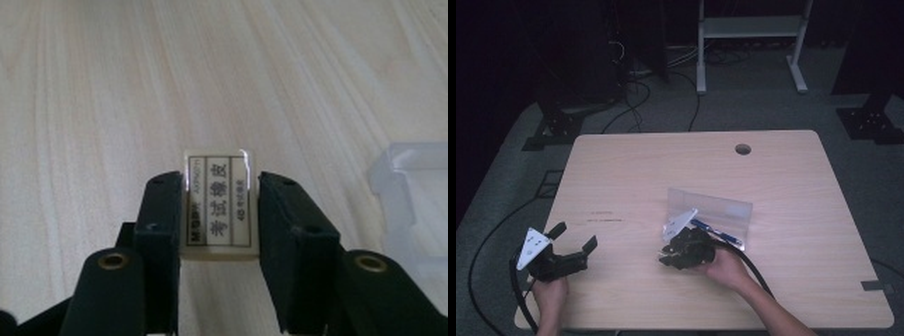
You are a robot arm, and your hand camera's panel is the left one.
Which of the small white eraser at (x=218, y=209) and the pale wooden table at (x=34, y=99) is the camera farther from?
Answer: the pale wooden table
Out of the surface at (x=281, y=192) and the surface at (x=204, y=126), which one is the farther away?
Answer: the surface at (x=204, y=126)
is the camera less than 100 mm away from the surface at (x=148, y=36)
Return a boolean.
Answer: false
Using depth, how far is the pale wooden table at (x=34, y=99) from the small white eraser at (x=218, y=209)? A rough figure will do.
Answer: roughly 121 mm
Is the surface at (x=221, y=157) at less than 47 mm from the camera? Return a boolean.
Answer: false
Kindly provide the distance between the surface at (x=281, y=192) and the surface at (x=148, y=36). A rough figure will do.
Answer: roughly 133 mm
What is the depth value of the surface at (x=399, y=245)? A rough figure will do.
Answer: roughly 146 mm
